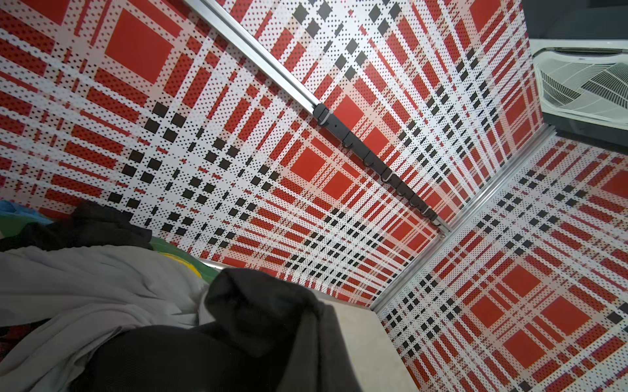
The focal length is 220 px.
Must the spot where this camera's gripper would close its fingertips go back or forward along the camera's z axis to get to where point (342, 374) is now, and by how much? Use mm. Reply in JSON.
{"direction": "back", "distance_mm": 33}

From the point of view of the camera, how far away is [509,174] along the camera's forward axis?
2.703ft

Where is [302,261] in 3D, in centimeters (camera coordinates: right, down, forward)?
(-5.3, 21.5, 75.3)

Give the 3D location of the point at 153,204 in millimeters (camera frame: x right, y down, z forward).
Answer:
(-364, 20, 485)

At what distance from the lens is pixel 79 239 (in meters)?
0.336

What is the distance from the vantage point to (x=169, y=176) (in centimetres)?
46.7

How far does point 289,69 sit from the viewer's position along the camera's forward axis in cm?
43.4

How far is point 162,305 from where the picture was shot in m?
0.305

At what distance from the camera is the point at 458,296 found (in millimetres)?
808

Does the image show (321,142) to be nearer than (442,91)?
Yes

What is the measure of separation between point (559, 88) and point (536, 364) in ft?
8.430

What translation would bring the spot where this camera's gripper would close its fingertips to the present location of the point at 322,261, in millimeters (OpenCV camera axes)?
(14, 171, 687)

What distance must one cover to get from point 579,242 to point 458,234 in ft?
1.037

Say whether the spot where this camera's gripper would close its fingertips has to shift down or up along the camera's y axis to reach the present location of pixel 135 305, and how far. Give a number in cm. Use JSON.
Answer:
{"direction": "down", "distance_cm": 8.7}

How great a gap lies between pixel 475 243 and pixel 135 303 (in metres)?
0.999

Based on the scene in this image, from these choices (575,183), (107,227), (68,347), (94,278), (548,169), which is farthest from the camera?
(548,169)

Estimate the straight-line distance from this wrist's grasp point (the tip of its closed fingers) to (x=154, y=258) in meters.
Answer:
0.358

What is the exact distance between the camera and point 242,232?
1.994 feet

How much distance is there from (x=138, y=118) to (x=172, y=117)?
54mm

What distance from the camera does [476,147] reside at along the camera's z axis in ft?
2.398

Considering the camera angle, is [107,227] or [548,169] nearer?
[107,227]

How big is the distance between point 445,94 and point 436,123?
0.233 feet

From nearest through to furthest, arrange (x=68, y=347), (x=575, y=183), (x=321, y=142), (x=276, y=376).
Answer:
(x=276, y=376), (x=68, y=347), (x=321, y=142), (x=575, y=183)

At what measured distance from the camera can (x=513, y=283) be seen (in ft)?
2.354

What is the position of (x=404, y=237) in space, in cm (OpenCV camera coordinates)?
(33.4, 15.7, 85.3)

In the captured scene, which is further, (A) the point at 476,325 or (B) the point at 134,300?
(A) the point at 476,325

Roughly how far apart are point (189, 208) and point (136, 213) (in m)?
0.101
